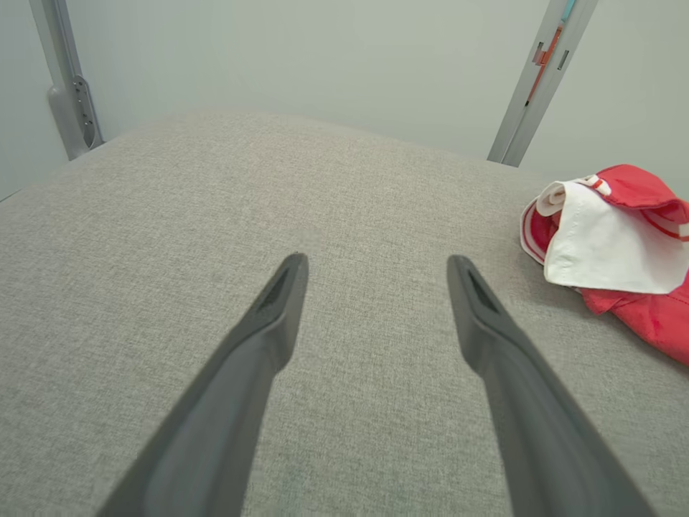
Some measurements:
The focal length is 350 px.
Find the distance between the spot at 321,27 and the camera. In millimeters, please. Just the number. 662
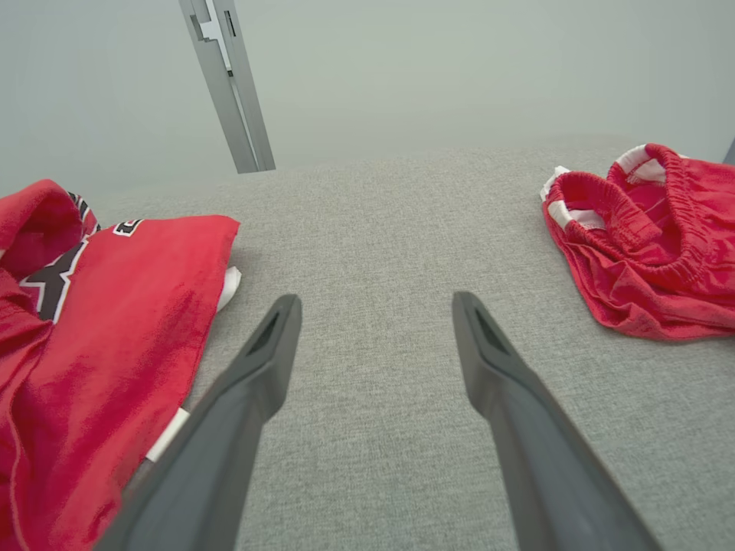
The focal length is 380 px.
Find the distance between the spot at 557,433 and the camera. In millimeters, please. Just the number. 67
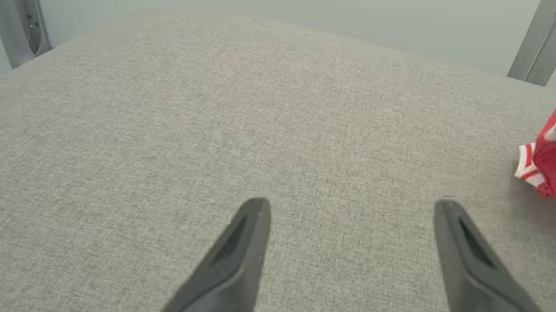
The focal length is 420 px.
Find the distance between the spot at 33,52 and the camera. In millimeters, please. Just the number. 982
